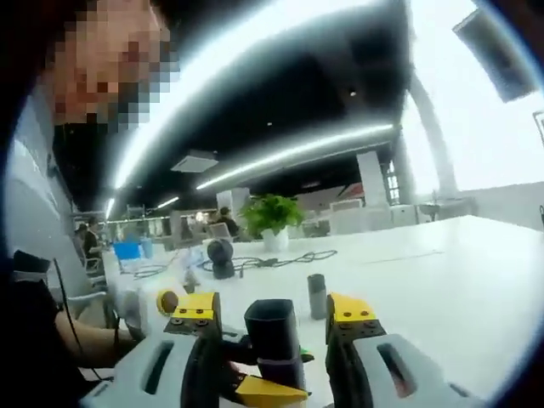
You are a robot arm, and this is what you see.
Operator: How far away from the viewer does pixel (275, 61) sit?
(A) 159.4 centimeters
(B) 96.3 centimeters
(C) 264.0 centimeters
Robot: (A) 159.4 centimeters
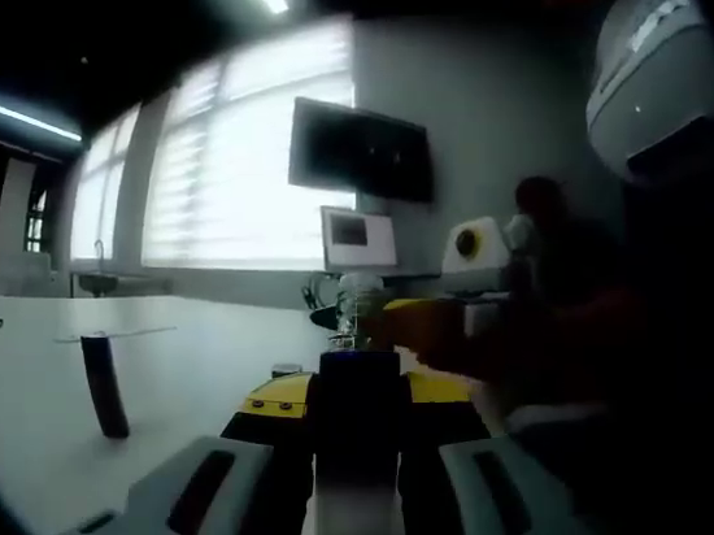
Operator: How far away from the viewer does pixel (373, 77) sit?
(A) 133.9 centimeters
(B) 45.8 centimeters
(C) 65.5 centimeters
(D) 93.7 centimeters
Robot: (A) 133.9 centimeters
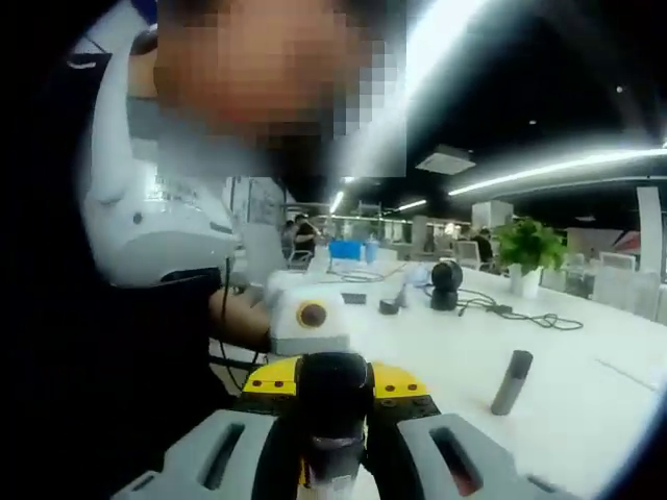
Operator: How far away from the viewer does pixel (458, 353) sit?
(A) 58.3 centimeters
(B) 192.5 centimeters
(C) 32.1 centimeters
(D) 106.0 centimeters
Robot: (C) 32.1 centimeters
